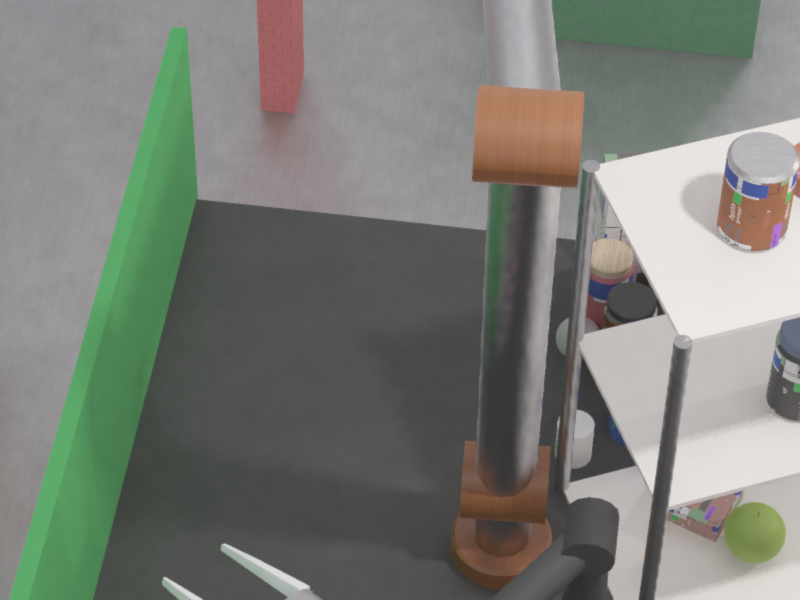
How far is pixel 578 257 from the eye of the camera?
2960mm

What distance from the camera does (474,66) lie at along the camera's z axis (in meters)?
5.048

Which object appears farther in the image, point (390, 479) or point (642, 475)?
point (390, 479)

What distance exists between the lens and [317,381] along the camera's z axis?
3395 mm

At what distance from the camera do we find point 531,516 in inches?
121.70

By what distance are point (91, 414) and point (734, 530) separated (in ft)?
2.535

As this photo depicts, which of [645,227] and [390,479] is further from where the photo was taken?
[390,479]

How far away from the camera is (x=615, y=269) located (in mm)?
3353

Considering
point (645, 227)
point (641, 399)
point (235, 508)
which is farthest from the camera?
point (235, 508)

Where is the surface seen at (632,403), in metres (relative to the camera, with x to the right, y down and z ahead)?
(0.262, 0.116, 3.007)

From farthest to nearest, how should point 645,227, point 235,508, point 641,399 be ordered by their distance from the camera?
1. point 235,508
2. point 641,399
3. point 645,227

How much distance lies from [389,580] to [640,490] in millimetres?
335

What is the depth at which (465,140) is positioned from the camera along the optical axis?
4917 millimetres

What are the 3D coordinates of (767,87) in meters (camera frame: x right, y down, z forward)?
(0.690, -0.399, 5.019)

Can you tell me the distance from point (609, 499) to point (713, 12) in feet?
6.309

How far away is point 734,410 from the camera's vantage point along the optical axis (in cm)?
300.2

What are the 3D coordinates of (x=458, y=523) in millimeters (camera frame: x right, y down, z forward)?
(70, 268, 3205)

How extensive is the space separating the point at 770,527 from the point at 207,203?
91.5 cm

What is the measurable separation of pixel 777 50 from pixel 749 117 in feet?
0.639

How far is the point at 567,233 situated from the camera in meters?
4.765

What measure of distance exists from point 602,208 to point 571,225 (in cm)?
135.7

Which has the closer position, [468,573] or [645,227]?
[645,227]

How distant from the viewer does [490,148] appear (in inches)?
97.98
